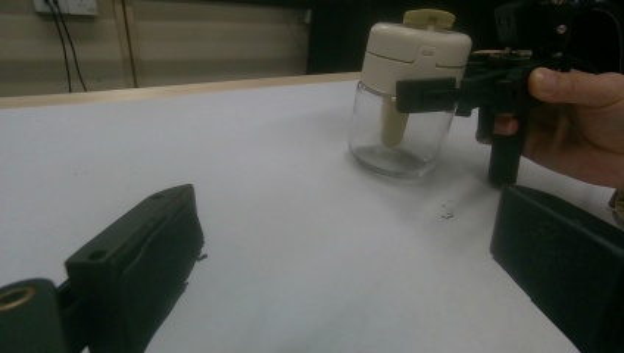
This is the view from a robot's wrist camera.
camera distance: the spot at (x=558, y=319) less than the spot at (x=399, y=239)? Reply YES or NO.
YES
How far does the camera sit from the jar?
22.3 centimetres
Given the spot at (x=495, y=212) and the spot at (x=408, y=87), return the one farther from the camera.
the spot at (x=495, y=212)
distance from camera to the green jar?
not in frame
